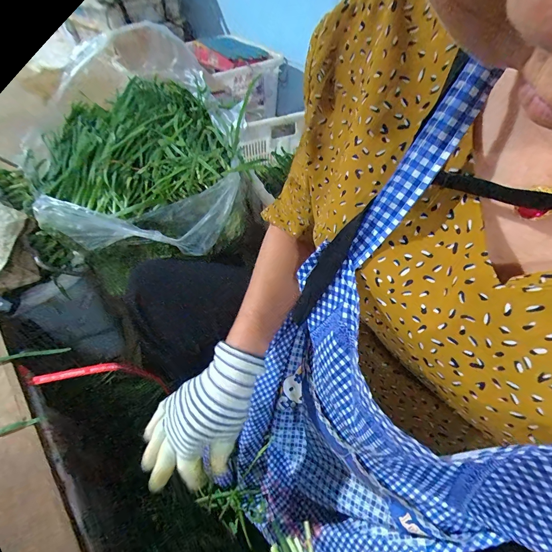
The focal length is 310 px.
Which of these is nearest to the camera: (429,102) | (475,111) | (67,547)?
(475,111)

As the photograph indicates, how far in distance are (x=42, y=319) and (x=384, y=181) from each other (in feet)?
2.254

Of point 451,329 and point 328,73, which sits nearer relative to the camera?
point 451,329

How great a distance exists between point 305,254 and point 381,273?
179 mm

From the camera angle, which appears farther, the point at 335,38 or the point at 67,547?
the point at 67,547

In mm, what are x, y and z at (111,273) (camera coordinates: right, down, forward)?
(-333, -4, 620)

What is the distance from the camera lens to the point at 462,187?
0.166m

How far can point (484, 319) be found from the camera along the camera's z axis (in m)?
0.154

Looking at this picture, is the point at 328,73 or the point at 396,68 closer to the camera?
the point at 396,68

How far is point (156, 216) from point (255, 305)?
277 mm

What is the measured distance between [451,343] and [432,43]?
170 mm

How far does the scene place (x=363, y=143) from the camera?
0.655ft

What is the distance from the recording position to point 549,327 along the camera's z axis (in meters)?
0.140

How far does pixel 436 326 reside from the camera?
0.172 meters

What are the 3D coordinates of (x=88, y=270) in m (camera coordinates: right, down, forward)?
(-0.359, -0.011, 0.590)

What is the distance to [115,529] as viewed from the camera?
43.4 centimetres

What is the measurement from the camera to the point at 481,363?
0.531ft

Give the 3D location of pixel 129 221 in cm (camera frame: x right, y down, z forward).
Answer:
(-24.0, -8.9, 50.3)

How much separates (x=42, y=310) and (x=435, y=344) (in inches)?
26.95

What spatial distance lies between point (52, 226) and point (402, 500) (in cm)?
60.4

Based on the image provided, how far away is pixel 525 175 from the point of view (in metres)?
0.149

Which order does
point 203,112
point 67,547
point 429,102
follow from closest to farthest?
point 429,102, point 67,547, point 203,112

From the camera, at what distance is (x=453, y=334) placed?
0.168 meters
